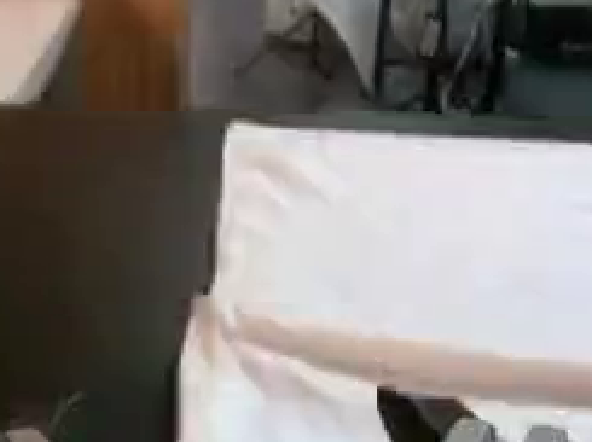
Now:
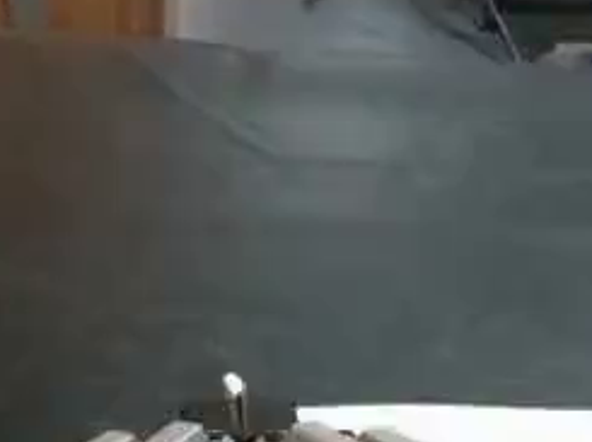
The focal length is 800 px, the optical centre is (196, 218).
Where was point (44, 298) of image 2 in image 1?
[116, 228]
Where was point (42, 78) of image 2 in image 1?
[102, 134]
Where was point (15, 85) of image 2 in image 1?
[85, 137]
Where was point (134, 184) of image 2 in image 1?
[167, 180]
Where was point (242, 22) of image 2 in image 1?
hidden
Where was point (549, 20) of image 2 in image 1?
hidden
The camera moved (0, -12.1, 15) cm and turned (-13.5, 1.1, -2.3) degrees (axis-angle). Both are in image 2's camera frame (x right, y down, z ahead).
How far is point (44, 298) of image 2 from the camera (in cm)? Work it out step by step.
Same point in image 1: (116, 228)
Lens distortion: small
With the camera's turn undone = (116, 228) rotated by (13.5, -1.1, 2.3) degrees = (102, 33)
Disparity in y = 33 − 298 = -265 px
Pixels from centre = 33 − 218 = -185 px
Depth = (focal length × move down − pixels from centre × move ahead) / disparity = (800 × (-12.1) − (-185) × 15) / (-265) = (-9680 − (-2775)) / (-265) = -6905 / (-265) = 26.1 cm
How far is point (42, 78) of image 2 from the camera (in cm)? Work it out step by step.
Same point in image 1: (102, 134)
Lens distortion: small
With the camera's turn undone = (102, 134) rotated by (13.5, -1.1, 2.3) degrees = (88, -70)
Disparity in y = -70 − 78 = -148 px
Pixels from centre = -70 − 218 = -288 px
Depth = (focal length × move down − pixels from centre × move ahead) / disparity = (800 × (-12.1) − (-288) × 15) / (-148) = (-9680 − (-4320)) / (-148) = -5360 / (-148) = 36.2 cm
